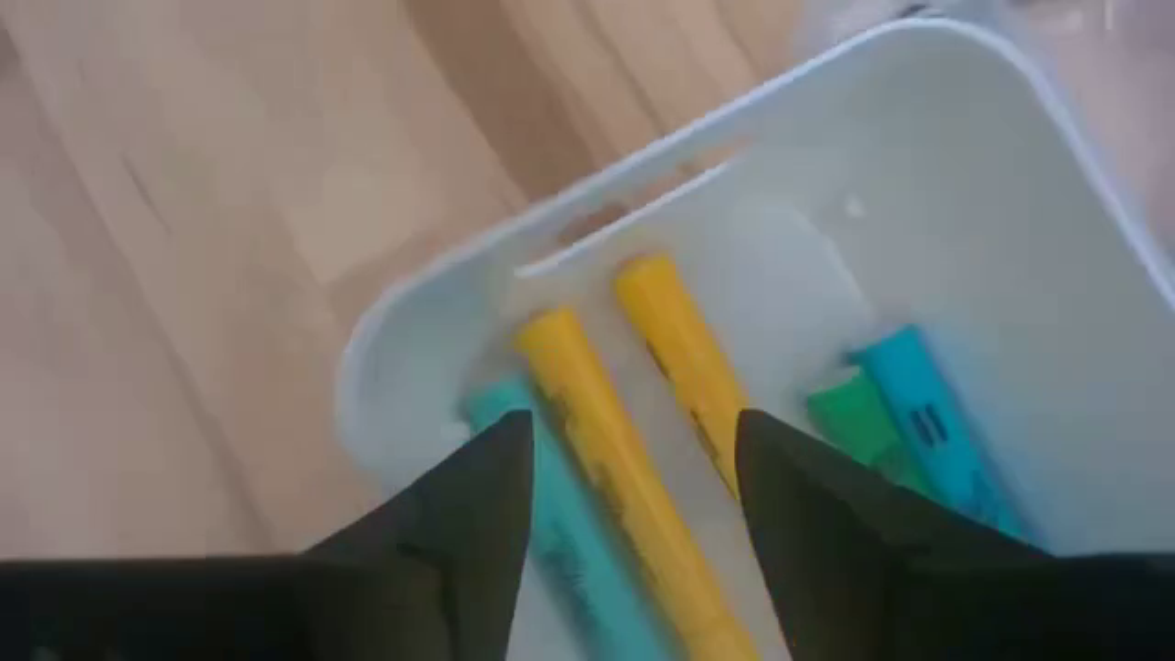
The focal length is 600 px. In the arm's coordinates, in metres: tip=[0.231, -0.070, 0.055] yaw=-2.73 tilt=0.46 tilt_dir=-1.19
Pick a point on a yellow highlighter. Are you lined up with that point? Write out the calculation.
Yellow highlighter: at (601, 434)
Where the gripper would land: (619, 422)
Gap right in the picture: about -0.005 m
Gap up in the picture: about -0.003 m
Picture right, in the arm's axes = (cos(yaw), sin(yaw)) = (cos(-2.73), sin(-2.73)) = (-0.916, -0.400)
Picture up, in the arm's axes = (-sin(yaw), cos(yaw)) = (0.400, -0.916)
Move = gap right * picture right + gap up * picture up = -0.005 * (-0.916, -0.400) + (-0.003) * (0.400, -0.916) = (0.003, 0.005) m
Goal = tip + move = (0.231, -0.070) + (0.003, 0.005) = (0.234, -0.065) m
Length of the move = sqrt(0.003^2 + 0.005^2) = 0.006 m
Lined up (within 0.02 m)? 0.006 < 0.02, so yes
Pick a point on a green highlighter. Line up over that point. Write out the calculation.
Green highlighter: at (847, 404)
Where the gripper would land: (619, 422)
Gap right in the picture: about 0.061 m
Gap up in the picture: about 0.005 m
Picture right, in the arm's axes = (cos(yaw), sin(yaw)) = (cos(-2.73), sin(-2.73)) = (-0.916, -0.400)
Picture up, in the arm's axes = (-sin(yaw), cos(yaw)) = (0.400, -0.916)
Move = gap right * picture right + gap up * picture up = 0.061 * (-0.916, -0.400) + 0.005 * (0.400, -0.916) = (-0.054, -0.029) m
Goal = tip + move = (0.231, -0.070) + (-0.054, -0.029) = (0.177, -0.099) m
Length of the move = sqrt((-0.054)^2 + (-0.029)^2) = 0.061 m
Lined up before moving (within 0.02 m)? 0.061 >= 0.02, so no
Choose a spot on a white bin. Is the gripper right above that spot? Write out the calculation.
White bin: at (867, 202)
Where the gripper would land: (619, 422)
Gap right in the picture: about 0.066 m
Gap up in the picture: about 0.059 m
Picture right, in the arm's axes = (cos(yaw), sin(yaw)) = (cos(-2.73), sin(-2.73)) = (-0.916, -0.400)
Picture up, in the arm's axes = (-sin(yaw), cos(yaw)) = (0.400, -0.916)
Move = gap right * picture right + gap up * picture up = 0.066 * (-0.916, -0.400) + 0.059 * (0.400, -0.916) = (-0.037, -0.080) m
Goal = tip + move = (0.231, -0.070) + (-0.037, -0.080) = (0.194, -0.150) m
Length of the move = sqrt((-0.037)^2 + (-0.080)^2) = 0.088 m
Lined up (within 0.02 m)? 0.088 >= 0.02, so no
